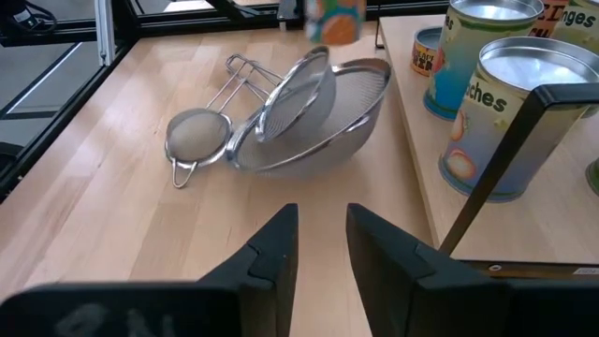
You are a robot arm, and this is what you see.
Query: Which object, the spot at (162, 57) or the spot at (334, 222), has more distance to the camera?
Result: spot at (162, 57)
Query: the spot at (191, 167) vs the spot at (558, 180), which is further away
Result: spot at (191, 167)
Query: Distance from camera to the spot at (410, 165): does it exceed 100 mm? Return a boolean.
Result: True
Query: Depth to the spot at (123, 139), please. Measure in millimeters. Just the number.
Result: 394
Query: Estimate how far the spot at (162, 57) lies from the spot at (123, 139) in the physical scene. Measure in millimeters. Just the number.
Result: 218
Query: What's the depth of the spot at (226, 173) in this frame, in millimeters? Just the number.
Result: 337
